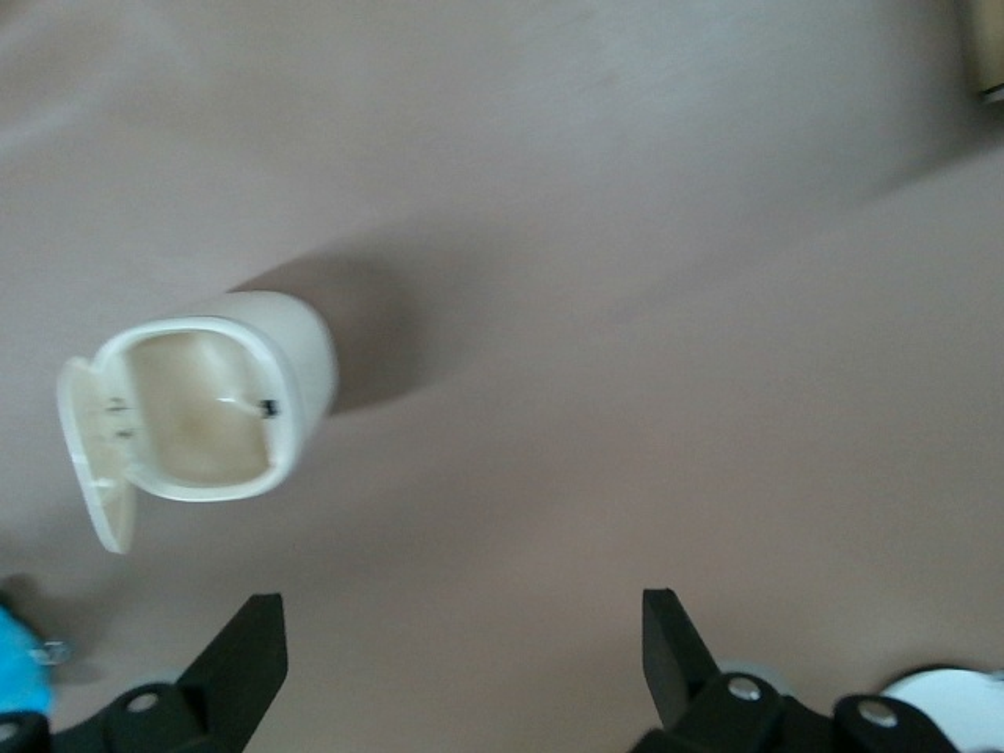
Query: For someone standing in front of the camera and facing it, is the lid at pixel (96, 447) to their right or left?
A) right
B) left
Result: A
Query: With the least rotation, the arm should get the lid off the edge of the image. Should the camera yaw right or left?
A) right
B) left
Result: A
